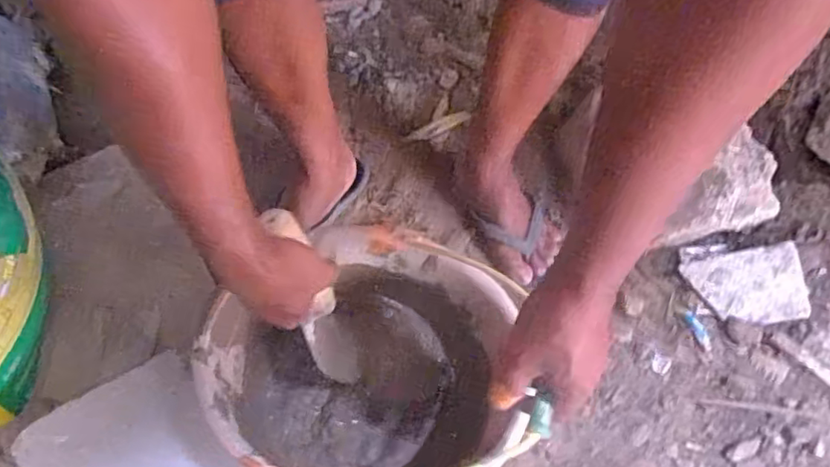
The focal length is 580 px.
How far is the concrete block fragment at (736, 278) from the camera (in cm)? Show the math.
Opposite edges: (679, 274), (802, 267)
Actual size ≈ 16.7 cm
Size in pixels = √((802 - 679)² + (274 - 267)²) = 123 px
Depth = focal length · actual size / size in pixels = 580 · 16.7 / 123 = 78.7 cm
